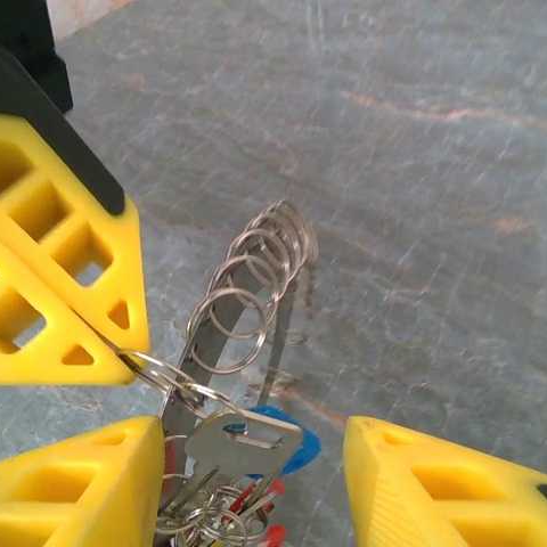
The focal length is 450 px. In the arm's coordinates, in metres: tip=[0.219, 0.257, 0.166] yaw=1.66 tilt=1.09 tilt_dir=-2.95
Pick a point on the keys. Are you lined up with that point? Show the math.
Keys: pixel (226, 439)
Going straight down, the gripper lands at: (267, 455)
Offset right in the image: about -0.009 m
Offset up in the image: about 0.003 m
Image right, in the arm's axes = (cos(yaw), sin(yaw)) = (cos(1.66), sin(1.66)) = (-0.089, 0.996)
Image up, in the arm's axes = (-sin(yaw), cos(yaw)) = (-0.996, -0.089)
Move = offset right * image right + offset up * image up = -0.009 * (-0.089, 0.996) + 0.003 * (-0.996, -0.089) = (-0.002, -0.009) m
New position = tip + move = (0.219, 0.257) + (-0.002, -0.009) = (0.217, 0.248) m
Distance to move = sqrt((-0.002)^2 + (-0.009)^2) = 0.009 m
Lined up (within 0.02 m)? 0.009 < 0.02, so yes
